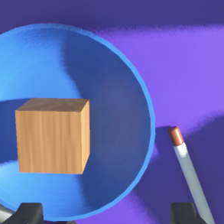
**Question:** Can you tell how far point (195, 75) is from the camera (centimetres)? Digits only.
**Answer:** 27.4

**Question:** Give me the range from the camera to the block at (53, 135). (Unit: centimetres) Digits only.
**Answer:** 24.4

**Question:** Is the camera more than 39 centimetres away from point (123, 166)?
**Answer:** Nope.

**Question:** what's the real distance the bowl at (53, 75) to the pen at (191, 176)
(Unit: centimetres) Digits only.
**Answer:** 12.4

